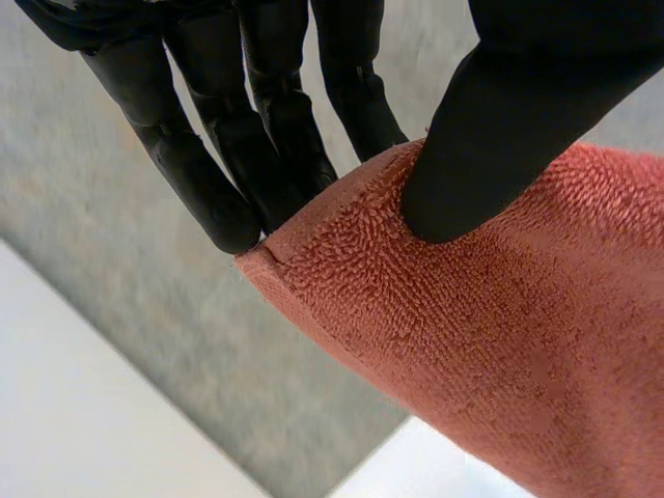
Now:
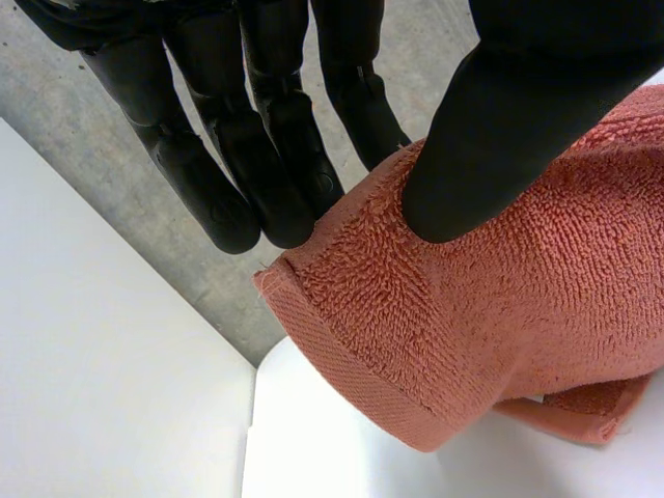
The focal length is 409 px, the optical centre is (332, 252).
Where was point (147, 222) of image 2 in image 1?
[197, 387]
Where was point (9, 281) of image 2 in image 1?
out of view
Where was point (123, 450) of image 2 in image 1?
out of view
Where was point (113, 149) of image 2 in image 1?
[166, 321]
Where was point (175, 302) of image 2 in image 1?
[226, 470]
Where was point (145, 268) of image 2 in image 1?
[196, 436]
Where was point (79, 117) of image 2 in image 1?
[136, 295]
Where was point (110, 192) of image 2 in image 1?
[162, 361]
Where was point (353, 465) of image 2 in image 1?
out of view
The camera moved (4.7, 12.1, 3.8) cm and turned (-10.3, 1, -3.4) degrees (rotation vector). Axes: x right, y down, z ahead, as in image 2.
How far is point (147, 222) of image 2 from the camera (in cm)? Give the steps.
Same point in image 1: (197, 387)
Lens distortion: small
Corrected for the turn = (197, 387) rotated by (10.3, -1, 3.4) degrees = (189, 302)
Parallax in y = 302 − 222 = 80 px
Pixels from centre = 302 − 252 = 50 px
Depth = (focal length × move down − pixels from centre × move ahead) ÷ parallax = (409 × 12.1 − 50 × 3.8) ÷ 80 = (4948.9 − 190) ÷ 80 = 4758.9 ÷ 80 = 59.5 cm
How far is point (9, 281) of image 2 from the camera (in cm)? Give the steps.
Same point in image 1: out of view, so can't triangulate
Estimated depth ≈ 36.8 cm
